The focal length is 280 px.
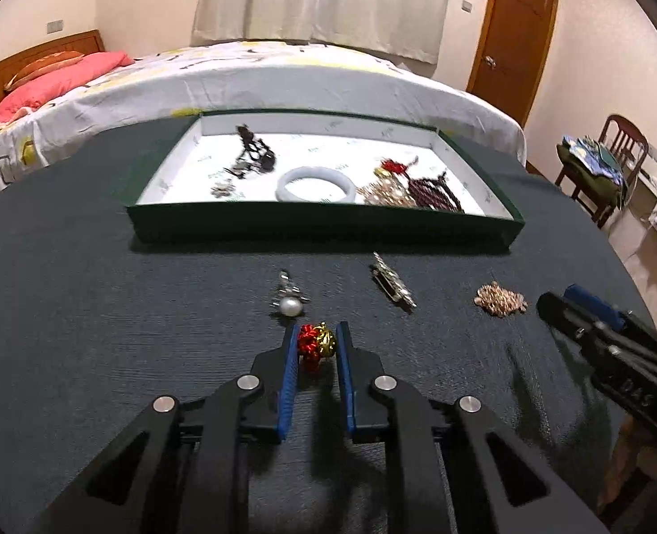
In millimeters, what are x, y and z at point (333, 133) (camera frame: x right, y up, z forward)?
(8, 176, 332)

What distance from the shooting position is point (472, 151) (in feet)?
1.45

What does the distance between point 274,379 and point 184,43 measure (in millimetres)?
2146

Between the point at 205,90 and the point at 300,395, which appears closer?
the point at 300,395

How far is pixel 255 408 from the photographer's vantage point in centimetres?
6.5

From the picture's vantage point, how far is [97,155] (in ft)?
0.89

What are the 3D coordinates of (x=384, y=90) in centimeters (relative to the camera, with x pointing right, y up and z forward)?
(11.9, 36.2, 47.6)

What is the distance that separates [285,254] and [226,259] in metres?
0.04

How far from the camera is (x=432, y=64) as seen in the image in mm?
1504

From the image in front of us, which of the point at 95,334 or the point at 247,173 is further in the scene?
the point at 247,173

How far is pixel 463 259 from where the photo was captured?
0.21 m

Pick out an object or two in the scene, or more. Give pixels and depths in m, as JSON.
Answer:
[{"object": "tray", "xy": [319, 228], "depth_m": 0.186}, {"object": "red-and-gold charm", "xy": [316, 341], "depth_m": 0.109}, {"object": "tabletop", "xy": [96, 332], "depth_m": 0.122}]

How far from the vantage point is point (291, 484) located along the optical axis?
0.09m

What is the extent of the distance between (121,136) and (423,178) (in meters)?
0.47

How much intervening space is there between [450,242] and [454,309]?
0.07 m

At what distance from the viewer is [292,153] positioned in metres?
0.29

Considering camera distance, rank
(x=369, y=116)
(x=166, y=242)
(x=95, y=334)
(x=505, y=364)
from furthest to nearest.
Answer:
(x=369, y=116)
(x=166, y=242)
(x=505, y=364)
(x=95, y=334)

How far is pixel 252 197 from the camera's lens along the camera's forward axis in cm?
22.3
